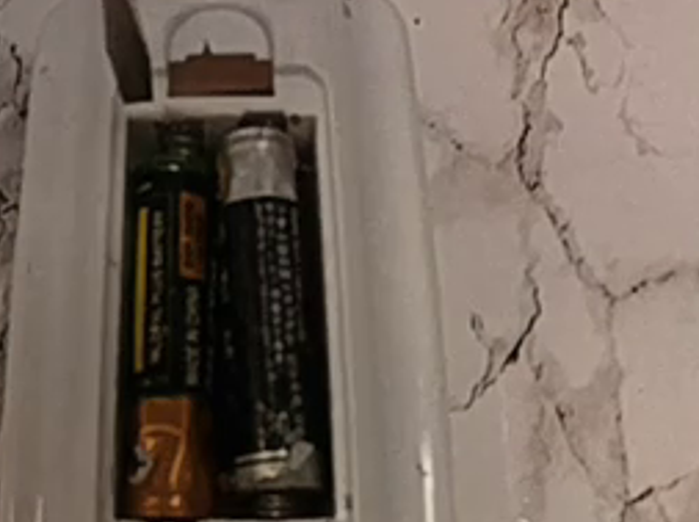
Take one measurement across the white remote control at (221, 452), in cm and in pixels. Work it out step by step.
True span ≈ 4.6 cm
Edge pixels: (1, 452), (446, 452)
Span in the image = 446 - 1 = 445 px
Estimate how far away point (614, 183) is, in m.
0.184
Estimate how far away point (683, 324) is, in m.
0.170
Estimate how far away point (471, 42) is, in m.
0.205
